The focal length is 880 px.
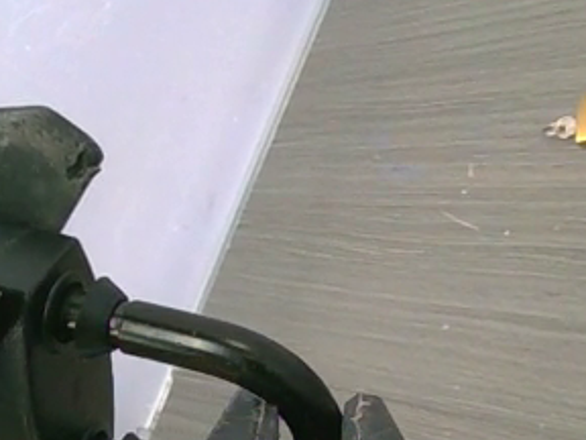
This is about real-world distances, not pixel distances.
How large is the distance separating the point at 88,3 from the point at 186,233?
22.0 cm

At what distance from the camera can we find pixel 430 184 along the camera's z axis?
643 millimetres

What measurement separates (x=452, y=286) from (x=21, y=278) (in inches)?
18.38

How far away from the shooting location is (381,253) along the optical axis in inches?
25.40

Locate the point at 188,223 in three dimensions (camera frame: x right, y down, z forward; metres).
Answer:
(-0.099, 0.005, 0.850)

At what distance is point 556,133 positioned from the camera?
580 millimetres

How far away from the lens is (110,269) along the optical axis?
796mm

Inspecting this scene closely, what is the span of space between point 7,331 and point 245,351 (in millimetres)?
40

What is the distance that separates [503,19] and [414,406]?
0.993ft

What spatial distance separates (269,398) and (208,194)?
737 mm

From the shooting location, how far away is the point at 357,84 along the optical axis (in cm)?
76.0

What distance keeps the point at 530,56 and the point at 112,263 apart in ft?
1.310

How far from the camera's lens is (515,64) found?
0.639 meters

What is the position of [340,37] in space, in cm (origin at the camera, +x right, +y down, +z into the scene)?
(4.4, -16.2, 81.3)

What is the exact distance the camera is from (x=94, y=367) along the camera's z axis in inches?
6.33

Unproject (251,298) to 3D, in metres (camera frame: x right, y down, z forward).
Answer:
(-0.034, 0.066, 0.724)

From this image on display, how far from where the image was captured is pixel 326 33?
82.9 centimetres

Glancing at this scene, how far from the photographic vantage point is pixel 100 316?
0.469ft
